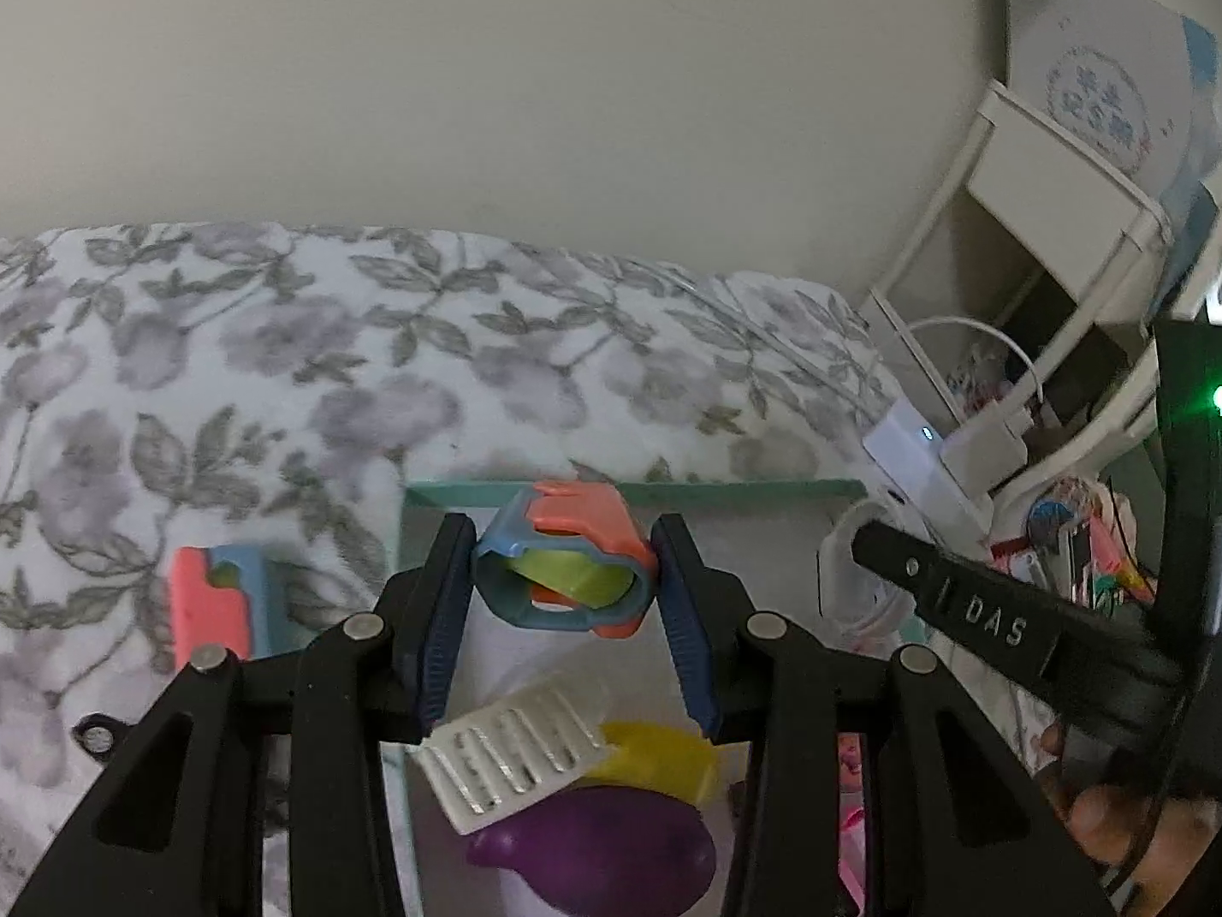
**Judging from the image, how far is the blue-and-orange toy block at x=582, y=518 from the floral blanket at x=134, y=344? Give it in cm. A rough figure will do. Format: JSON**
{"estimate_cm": 26}

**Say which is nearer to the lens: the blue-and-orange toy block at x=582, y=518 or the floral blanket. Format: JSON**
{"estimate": "blue-and-orange toy block"}

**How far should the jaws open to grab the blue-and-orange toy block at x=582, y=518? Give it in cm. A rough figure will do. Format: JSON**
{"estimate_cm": 4}

